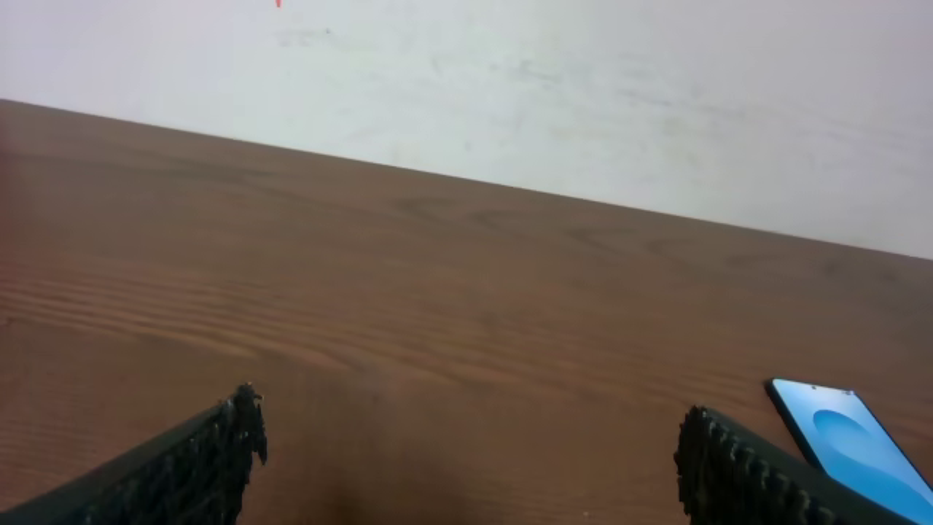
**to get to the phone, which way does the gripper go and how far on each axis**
Right by 264 mm, down by 187 mm, forward by 168 mm.

